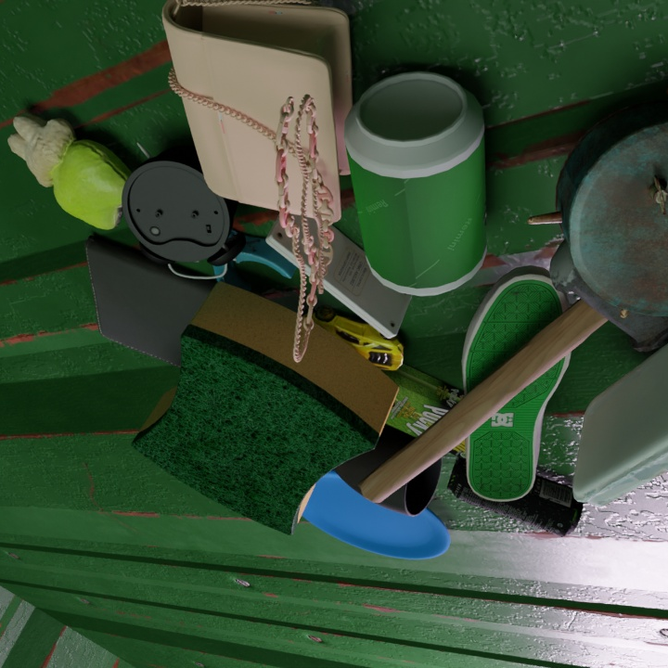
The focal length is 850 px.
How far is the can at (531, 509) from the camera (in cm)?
90.0
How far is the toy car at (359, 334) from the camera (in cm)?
79.8
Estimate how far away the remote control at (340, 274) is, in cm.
69.8
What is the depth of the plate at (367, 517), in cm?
110.3
